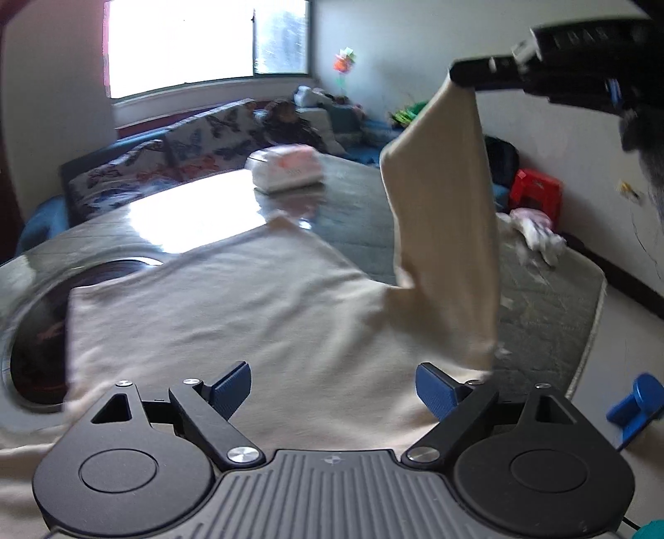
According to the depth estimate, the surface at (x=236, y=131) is 1.68 m from the camera.
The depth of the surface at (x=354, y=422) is 0.17 m.
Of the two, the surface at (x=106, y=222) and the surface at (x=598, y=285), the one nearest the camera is the surface at (x=598, y=285).
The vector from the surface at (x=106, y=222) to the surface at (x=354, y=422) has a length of 0.54 m.
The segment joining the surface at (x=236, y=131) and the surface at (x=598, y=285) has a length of 1.96 m.
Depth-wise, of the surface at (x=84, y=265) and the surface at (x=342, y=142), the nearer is the surface at (x=84, y=265).
